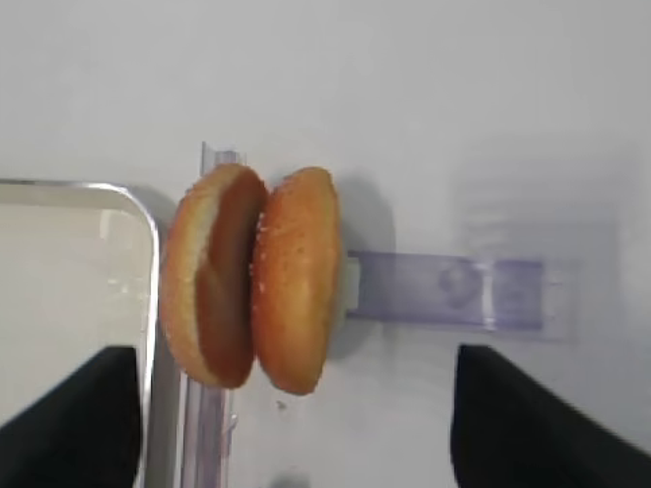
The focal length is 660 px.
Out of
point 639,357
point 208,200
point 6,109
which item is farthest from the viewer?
point 6,109

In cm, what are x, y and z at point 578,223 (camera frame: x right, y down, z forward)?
(12.0, -1.0, 31.9)

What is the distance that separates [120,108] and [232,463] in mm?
189

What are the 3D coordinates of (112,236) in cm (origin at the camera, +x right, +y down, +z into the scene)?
(-10.9, -0.4, 33.2)

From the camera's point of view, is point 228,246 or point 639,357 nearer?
point 228,246

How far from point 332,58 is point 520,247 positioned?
0.13 metres

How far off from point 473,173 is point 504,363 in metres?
0.22

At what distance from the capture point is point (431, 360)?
0.32m

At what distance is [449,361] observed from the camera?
31.9 cm

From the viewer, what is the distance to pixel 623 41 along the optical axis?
0.32 metres

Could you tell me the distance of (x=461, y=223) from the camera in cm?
32.2

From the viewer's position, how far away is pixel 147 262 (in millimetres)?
330

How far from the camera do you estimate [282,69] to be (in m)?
0.33

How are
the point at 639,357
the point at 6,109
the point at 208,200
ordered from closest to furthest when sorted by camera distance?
the point at 208,200 → the point at 639,357 → the point at 6,109

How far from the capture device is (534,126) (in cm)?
32.2

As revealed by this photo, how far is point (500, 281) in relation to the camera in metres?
0.32

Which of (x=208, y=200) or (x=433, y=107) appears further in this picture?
(x=433, y=107)

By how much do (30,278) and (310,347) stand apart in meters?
0.18

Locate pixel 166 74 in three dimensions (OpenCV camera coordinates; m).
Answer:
(-0.082, -0.087, 0.336)

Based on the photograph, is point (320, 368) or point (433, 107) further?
point (433, 107)

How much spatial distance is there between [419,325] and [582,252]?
0.274ft

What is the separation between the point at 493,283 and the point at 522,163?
0.06m

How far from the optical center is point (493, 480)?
0.334 feet
